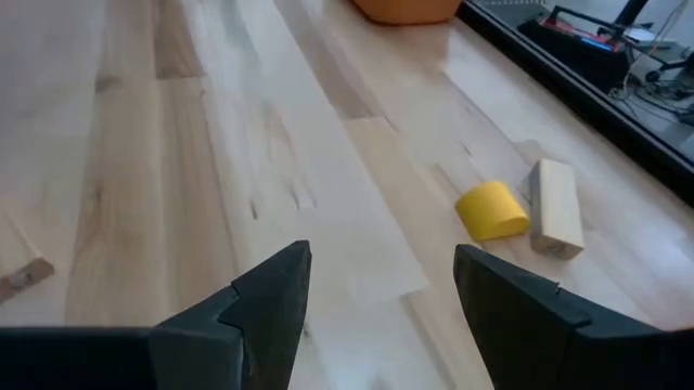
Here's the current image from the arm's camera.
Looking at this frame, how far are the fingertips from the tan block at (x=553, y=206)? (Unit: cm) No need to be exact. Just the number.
16
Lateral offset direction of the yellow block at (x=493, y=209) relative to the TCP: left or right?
right
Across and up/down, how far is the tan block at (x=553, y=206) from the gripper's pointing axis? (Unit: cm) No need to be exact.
right by 12 / down by 3
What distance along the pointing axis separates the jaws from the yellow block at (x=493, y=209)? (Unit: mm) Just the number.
102
